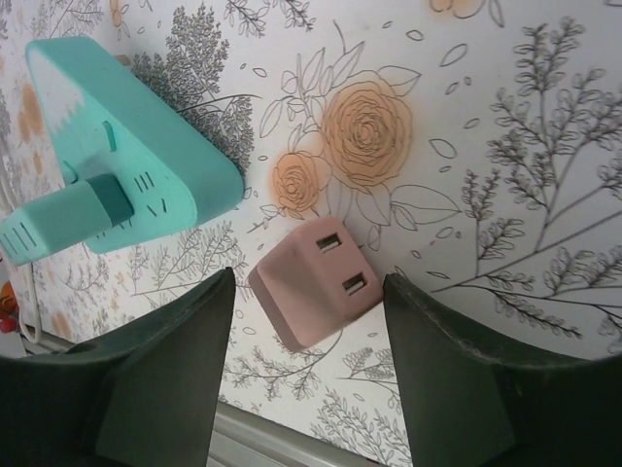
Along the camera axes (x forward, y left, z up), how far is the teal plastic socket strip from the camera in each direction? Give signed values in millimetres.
185, 81, 25

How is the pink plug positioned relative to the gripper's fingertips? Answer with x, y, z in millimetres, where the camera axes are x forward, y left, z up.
-8, -2, 0

